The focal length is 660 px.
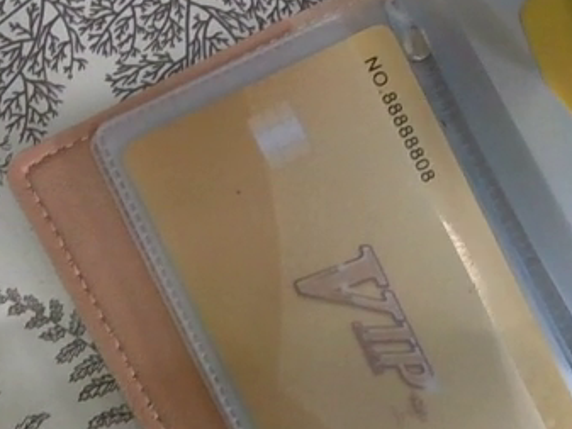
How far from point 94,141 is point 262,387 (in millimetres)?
54

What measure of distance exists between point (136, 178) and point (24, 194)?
2.2cm

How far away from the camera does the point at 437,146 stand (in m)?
0.125

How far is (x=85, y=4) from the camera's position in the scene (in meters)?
0.123

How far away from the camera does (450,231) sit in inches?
4.91

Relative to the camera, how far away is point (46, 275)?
0.400 feet

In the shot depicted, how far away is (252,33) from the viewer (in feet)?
0.420

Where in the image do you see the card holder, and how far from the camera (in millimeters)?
(65, 256), 121 millimeters

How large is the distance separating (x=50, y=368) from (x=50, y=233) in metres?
0.025

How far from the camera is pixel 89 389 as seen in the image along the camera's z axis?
0.123m

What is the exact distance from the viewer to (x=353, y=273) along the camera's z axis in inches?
4.79

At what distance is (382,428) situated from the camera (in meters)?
0.122

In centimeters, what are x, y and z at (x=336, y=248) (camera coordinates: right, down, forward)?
(0.9, 0.6, 12.1)

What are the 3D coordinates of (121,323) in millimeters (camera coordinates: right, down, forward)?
(-30, 20, 121)

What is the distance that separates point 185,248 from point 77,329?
2.6cm
